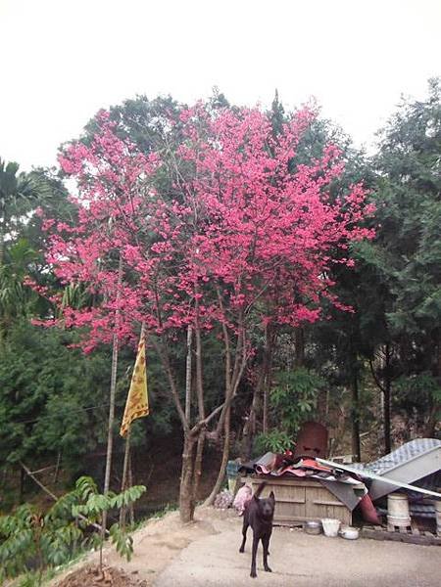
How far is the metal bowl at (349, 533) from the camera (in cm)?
732.0
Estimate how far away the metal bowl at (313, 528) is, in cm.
763.7
